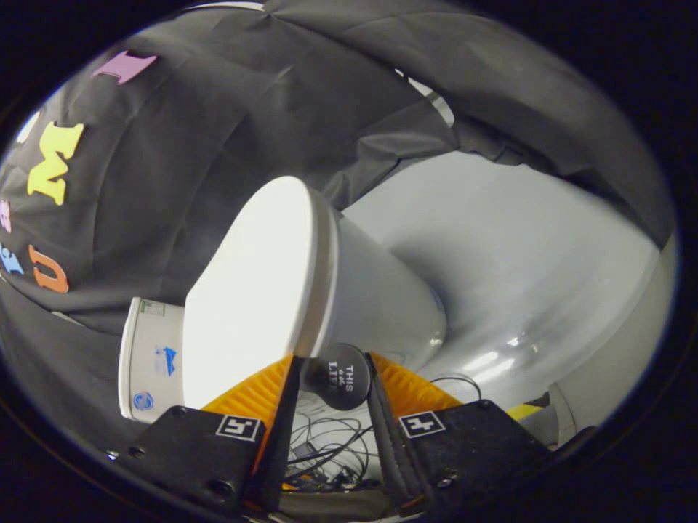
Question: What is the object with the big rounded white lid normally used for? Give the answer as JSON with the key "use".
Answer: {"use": "going to the bathroom and flushing away waste"}

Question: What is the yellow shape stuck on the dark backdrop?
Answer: A letter M

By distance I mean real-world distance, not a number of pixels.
Question: Please determine how far apart point 452,320 and point 211,203 are.
Answer: about 94 cm

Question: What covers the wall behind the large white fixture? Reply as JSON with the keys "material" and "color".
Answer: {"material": "cloth", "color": "black"}

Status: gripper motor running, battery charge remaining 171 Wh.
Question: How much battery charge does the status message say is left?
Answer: The status message says 171 Wh of battery charge is left.

